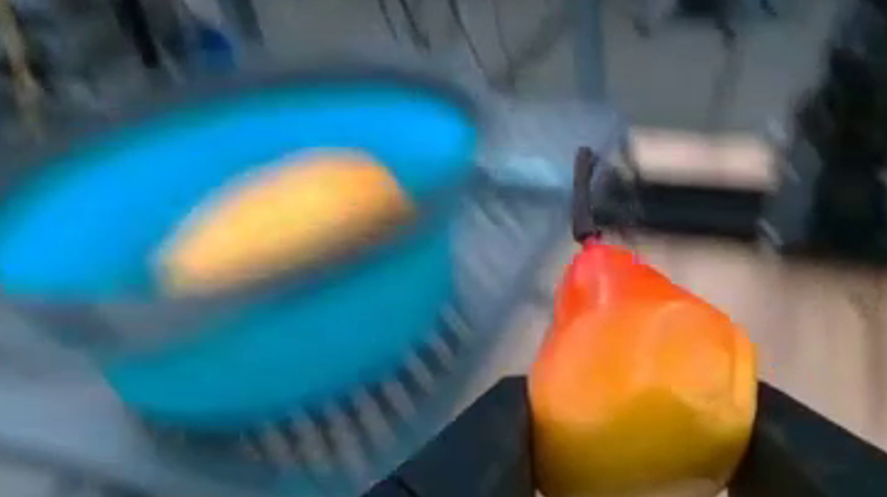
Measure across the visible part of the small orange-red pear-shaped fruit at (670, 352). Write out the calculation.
Real size ≈ 2.6 cm
Opposite edges: (549, 325), (754, 372)
Size in pixels = sqrt((754 - 549)^2 + (372 - 325)^2) = 210 px
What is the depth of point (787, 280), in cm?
58.5
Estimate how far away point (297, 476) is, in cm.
26.3
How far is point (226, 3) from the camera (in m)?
2.555
